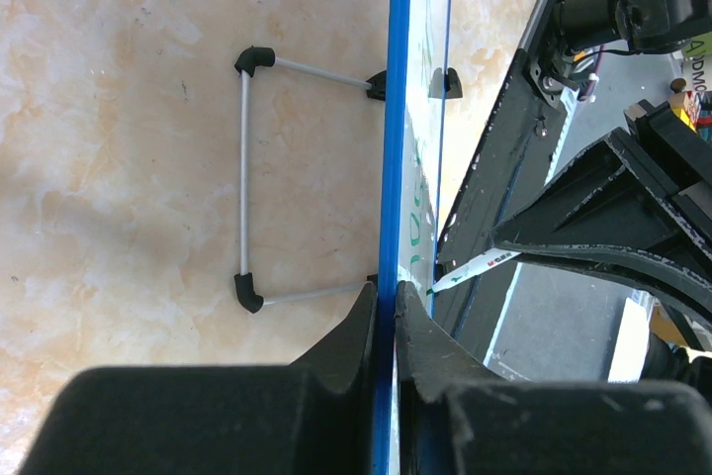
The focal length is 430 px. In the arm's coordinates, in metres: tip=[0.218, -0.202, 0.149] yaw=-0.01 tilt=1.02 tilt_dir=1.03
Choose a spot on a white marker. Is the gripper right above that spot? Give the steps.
White marker: at (495, 256)
Where the gripper would land: (239, 261)
Offset right in the image ≈ 0.111 m
Offset up in the image ≈ 0.005 m
Image right, in the arm's axes = (cos(yaw), sin(yaw)) = (cos(-0.01), sin(-0.01)) = (1.000, -0.010)
Image up, in the arm's axes = (-sin(yaw), cos(yaw)) = (0.010, 1.000)
Move = offset right × image right + offset up × image up = 0.111 × (1.000, -0.010) + 0.005 × (0.010, 1.000) = (0.111, 0.004) m
Target = tip + move = (0.218, -0.202) + (0.111, 0.004) = (0.329, -0.198) m
Distance to move = √(0.111² + 0.004²) = 0.111 m
Lined up (within 0.02 m)? 0.111 ≥ 0.02, so no
